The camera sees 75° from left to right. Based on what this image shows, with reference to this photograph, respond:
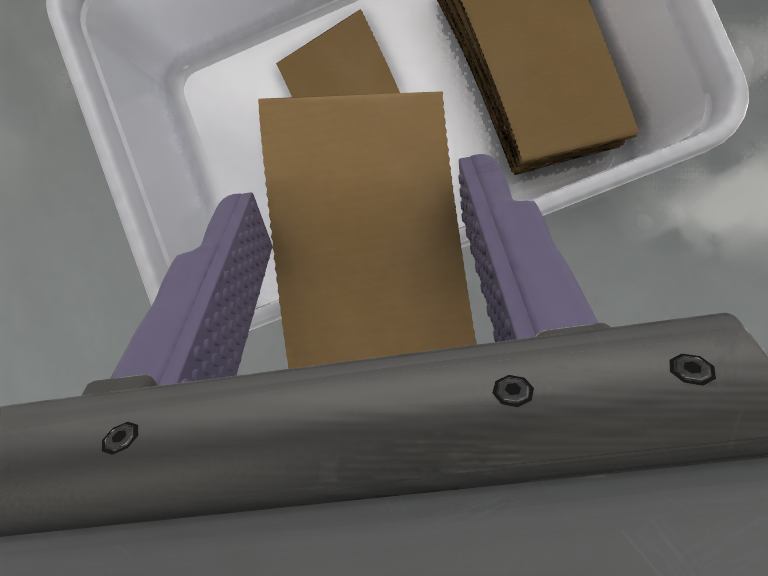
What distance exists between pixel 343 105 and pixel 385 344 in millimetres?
76

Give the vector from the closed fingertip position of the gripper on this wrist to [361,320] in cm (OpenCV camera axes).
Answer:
(0.0, 3.5, 0.2)

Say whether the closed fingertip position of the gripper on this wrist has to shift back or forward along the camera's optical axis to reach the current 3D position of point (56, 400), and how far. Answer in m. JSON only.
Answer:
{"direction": "back", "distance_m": 0.078}

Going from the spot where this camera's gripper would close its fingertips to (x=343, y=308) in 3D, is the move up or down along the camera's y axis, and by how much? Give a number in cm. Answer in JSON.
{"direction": "down", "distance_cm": 3.2}

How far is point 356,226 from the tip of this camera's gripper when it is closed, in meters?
0.007

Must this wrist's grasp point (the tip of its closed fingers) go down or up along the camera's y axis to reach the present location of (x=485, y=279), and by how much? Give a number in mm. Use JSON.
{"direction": "down", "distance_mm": 23}

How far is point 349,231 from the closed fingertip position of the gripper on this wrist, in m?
0.009

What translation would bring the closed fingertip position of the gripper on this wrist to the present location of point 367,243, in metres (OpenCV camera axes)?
(0.002, 0.012, 0.003)

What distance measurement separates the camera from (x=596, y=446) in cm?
5.3

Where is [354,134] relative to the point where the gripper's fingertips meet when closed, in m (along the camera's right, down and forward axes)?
(-0.002, -0.023, 0.005)

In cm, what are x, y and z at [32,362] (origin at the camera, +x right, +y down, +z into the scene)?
(-21.7, 4.6, 30.7)

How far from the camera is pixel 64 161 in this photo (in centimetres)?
30.9

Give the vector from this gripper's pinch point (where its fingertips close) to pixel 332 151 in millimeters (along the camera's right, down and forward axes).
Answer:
(-9, -18, 6)

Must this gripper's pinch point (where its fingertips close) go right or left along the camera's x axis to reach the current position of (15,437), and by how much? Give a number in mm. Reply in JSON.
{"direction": "left", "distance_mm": 43}

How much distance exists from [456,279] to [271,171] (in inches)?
2.65

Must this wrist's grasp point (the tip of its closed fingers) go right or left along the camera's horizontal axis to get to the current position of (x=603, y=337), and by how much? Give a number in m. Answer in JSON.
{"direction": "right", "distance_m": 0.035}

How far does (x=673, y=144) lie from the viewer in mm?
205

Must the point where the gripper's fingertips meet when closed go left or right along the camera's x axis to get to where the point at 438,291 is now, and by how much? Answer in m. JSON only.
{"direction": "right", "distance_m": 0.024}

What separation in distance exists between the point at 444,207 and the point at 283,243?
5.1 cm

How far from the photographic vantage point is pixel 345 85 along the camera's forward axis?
0.946ft
